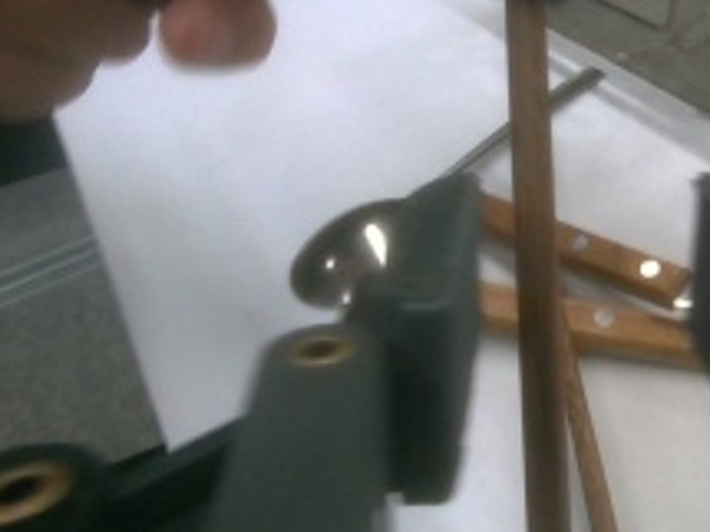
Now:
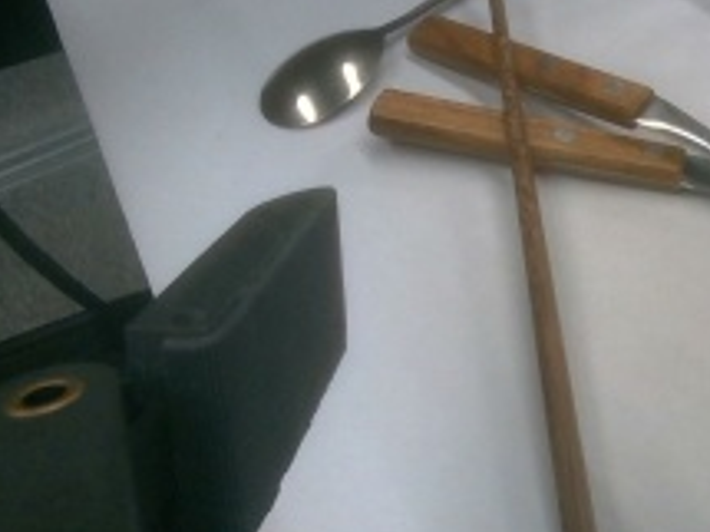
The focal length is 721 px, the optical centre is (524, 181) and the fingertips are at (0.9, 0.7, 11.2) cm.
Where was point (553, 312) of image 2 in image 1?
[611, 522]
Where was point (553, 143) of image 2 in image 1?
[593, 328]
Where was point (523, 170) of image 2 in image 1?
[568, 360]
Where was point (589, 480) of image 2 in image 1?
out of view
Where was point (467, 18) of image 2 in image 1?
[493, 186]
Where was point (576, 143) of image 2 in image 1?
[616, 327]
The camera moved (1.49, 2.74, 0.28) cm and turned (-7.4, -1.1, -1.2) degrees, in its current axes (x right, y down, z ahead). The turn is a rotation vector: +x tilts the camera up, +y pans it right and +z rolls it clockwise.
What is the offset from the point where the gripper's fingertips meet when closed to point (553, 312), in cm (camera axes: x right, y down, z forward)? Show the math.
Same point in image 1: (611, 522)
Lens distortion: small
With the camera's turn undone = (611, 522) rotated by (7.4, 1.1, 1.2) degrees = (614, 416)
Shift in y = 416 - 312 = 104 px
Pixels from centre = 416 - 181 = 235 px
Depth = (focal length × move down - pixels from centre × move ahead) / shift = (721 × 2.74 - 235 × 0.28) / 104 = (1975.54 - 65.8) / 104 = 1909.74 / 104 = 18.4 cm
Right of the camera = (x - centre x) × depth / focal length = (553 - 524) × 18.4 / 721 = 0.7 cm
Down from the camera = (y - centre y) × depth / focal length = (312 - 181) × 18.4 / 721 = 3.3 cm
From the fingertips = (right, down, depth) - fingertips = (0.7, 3.3, 18.4) - (0.9, 0.7, 11.2) = (-0.2, 2.6, 7.2) cm
Is that point where the fingertips would close? no
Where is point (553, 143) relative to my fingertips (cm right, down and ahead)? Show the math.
Same point in image 1: (593, 328)
Lens distortion: small
With the camera's turn undone = (593, 328) rotated by (7.4, 1.1, 1.2) degrees = (604, 235)
Shift in y = 235 - 143 = 92 px
Pixels from centre = 235 - 181 = 54 px
Depth = (focal length × move down - pixels from centre × move ahead) / shift = (721 × 2.74 - 54 × 0.28) / 92 = (1975.54 - 15.12) / 92 = 1960.42 / 92 = 21.3 cm
Right of the camera = (x - centre x) × depth / focal length = (553 - 524) × 21.3 / 721 = 0.9 cm
Down from the camera = (y - centre y) × depth / focal length = (143 - 181) × 21.3 / 721 = -1.1 cm
From the fingertips = (right, down, depth) - fingertips = (0.9, -1.1, 21.3) - (0.9, 0.7, 11.2) = (0.0, -1.8, 10.1) cm
Is that point where the fingertips would close? no
